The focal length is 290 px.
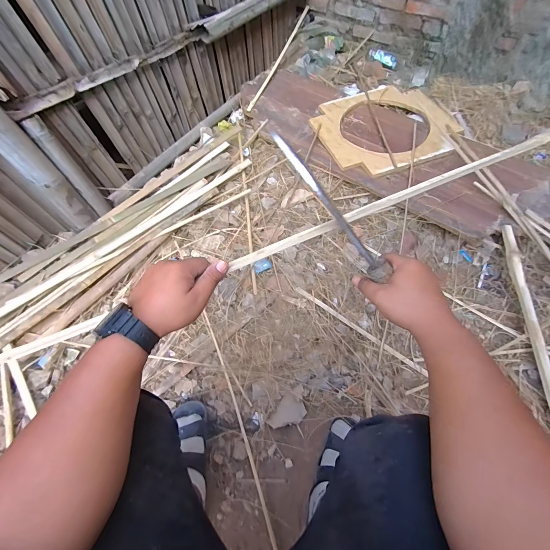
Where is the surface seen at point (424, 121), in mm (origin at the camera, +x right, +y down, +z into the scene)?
(566, -580, 1099)

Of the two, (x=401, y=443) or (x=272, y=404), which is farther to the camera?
(x=272, y=404)

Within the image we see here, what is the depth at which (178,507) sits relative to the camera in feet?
1.144

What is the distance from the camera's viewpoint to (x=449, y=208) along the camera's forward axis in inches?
35.90

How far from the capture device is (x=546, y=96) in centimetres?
114.9

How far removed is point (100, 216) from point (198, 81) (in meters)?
0.637

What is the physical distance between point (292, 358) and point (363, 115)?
982 millimetres

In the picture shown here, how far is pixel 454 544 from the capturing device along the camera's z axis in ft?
0.771

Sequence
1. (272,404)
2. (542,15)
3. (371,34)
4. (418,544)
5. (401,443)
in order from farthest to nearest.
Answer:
(371,34) → (542,15) → (272,404) → (401,443) → (418,544)

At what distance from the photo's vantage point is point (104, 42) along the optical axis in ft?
2.694

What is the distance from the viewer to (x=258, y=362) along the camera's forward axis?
0.783 metres

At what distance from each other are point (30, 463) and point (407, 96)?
1468 mm

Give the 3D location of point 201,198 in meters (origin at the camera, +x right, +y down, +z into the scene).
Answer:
(-0.252, -0.260, 0.994)

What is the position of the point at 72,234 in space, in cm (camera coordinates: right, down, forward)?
(-67.6, -13.5, 96.9)

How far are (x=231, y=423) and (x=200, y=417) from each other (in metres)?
0.077

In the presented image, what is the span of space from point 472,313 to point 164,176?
3.595 ft

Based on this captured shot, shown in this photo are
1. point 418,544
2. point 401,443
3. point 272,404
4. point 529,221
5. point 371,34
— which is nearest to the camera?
point 418,544

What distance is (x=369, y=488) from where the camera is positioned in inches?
12.32

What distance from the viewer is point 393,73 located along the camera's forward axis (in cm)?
136.0

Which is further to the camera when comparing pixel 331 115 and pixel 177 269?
pixel 331 115

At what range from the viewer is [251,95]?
1.279 metres

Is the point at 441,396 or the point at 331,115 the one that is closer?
the point at 441,396

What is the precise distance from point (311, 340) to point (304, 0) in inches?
63.06
